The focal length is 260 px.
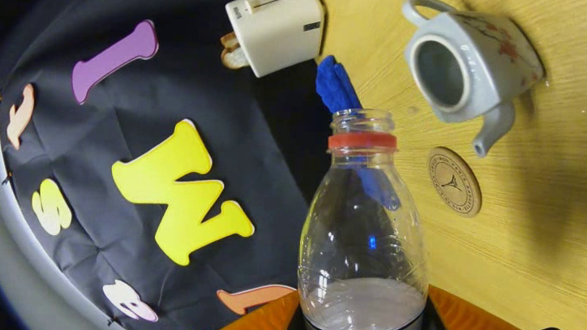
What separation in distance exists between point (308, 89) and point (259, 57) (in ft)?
0.506

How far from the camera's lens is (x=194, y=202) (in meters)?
0.610

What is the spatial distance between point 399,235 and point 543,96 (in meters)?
0.145

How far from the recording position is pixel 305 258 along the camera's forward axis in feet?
0.325

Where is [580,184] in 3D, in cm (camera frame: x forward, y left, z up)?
(8.7, -18.2, -1.1)

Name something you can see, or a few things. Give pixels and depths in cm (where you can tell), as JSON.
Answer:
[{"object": "cream-white toaster", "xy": [274, 27], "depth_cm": 42.6}, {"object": "white ceramic teapot", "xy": [470, 67], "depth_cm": 9.2}, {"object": "round cork coaster", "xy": [453, 182]}, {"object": "clear plastic water bottle", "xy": [362, 267]}, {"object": "blue folded towel", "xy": [337, 84], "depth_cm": 50.4}]

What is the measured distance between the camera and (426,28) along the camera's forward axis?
10.9cm

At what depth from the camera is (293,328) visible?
0.093m

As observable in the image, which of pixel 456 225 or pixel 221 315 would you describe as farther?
pixel 221 315

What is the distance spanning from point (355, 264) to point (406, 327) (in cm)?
4.1

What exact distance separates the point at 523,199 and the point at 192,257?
734 millimetres

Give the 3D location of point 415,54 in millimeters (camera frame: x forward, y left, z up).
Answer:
(127, -67, 76)

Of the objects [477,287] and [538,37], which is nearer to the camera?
[538,37]

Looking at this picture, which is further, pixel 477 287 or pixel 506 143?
pixel 477 287

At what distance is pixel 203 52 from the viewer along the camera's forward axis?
54.9 cm

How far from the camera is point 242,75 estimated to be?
1.864ft

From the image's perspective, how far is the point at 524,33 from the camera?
0.305ft

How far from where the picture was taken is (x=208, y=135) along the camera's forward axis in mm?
591
